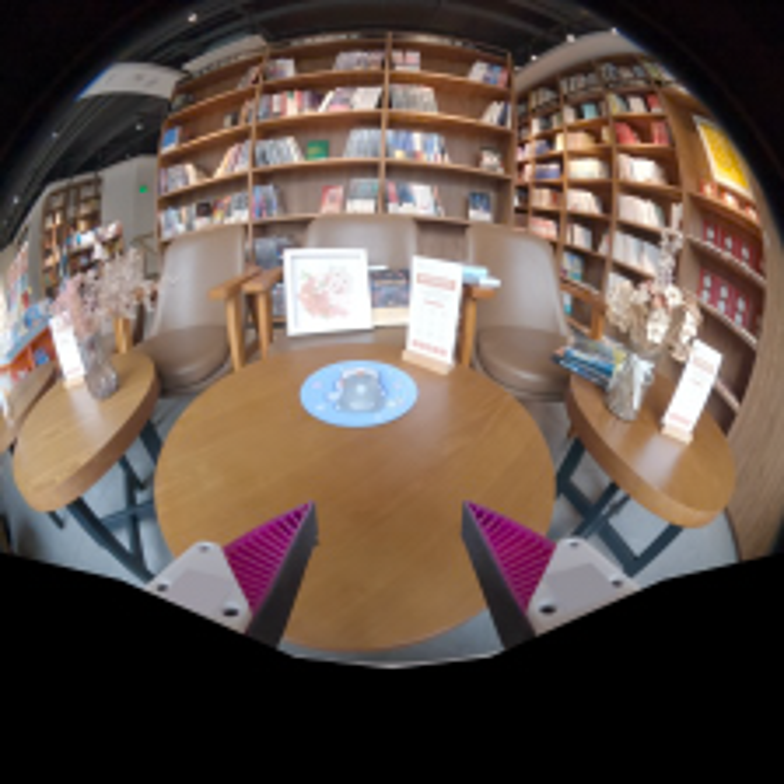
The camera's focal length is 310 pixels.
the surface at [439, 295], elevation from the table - 149 mm
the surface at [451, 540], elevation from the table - 0 mm
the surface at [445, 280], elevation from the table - 180 mm
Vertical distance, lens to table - 295 mm
